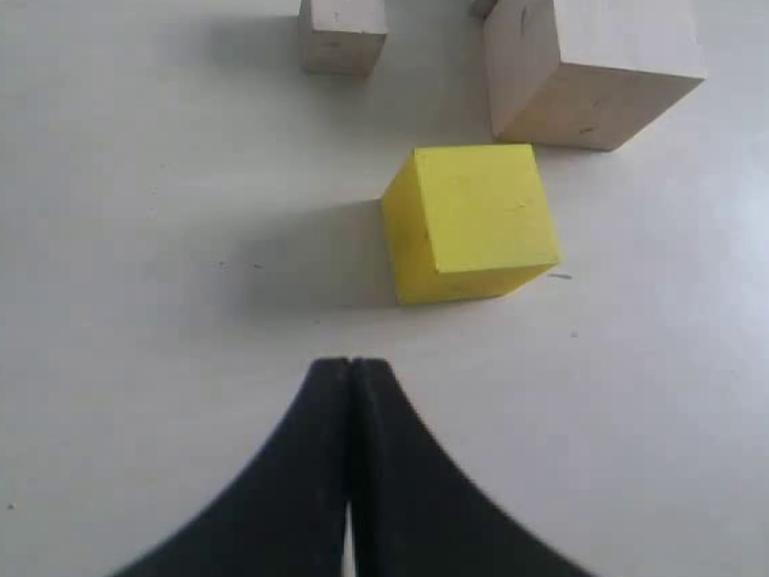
Query: To group a napkin with the small wood cube seen at (585, 64), which side of the photo, right or left, should it be placed on?
Result: Right
Query: If this picture were rotated 180 degrees, would the slightly smaller wood cube seen at (341, 20) end up to the right or left of the small wood cube seen at (585, 64)?
Result: Right
Query: If a detector's box slid from the yellow cube seen at (465, 207) onto the slightly smaller wood cube seen at (341, 20) by mistake, did it slide right or left?
Result: Left
Query: As the camera sees it, are both 'the gripper isn't right of the yellow cube seen at (465, 207)' and 'the yellow cube seen at (465, 207) isn't left of the gripper' true?
Result: Yes
